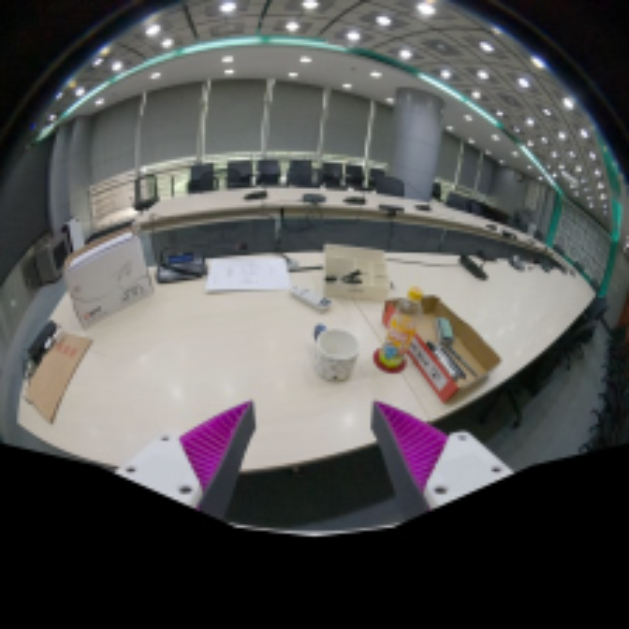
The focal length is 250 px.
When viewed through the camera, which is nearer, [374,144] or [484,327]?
[484,327]

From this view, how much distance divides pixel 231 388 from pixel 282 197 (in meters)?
1.954

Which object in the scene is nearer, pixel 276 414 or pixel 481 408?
pixel 276 414

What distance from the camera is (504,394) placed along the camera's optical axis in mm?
1385

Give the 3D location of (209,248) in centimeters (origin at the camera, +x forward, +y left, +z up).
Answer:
(186.7, 88.2, 54.4)

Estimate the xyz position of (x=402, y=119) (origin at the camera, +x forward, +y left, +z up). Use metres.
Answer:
(3.219, -1.635, 3.611)

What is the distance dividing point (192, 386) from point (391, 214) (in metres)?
2.195

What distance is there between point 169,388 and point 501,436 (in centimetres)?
181.7

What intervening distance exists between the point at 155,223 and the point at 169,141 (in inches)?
139.25

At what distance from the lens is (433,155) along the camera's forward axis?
3475mm

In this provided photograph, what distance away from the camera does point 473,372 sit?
569 mm

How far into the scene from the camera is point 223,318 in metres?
0.672

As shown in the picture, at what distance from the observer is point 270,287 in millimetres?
809

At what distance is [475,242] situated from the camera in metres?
2.670

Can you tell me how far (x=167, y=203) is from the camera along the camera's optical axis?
1.961 meters

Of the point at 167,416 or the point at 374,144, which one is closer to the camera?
the point at 167,416

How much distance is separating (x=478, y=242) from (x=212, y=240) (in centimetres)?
320.7

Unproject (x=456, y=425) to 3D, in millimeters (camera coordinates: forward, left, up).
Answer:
(1225, -882, -697)

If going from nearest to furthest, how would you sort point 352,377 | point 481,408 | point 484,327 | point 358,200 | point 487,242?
point 352,377
point 484,327
point 481,408
point 358,200
point 487,242

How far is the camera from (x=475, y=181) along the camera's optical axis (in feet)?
22.048

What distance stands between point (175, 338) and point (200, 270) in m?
0.336

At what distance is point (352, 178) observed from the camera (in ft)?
17.532

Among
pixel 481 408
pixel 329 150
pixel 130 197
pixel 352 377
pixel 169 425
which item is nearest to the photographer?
pixel 169 425
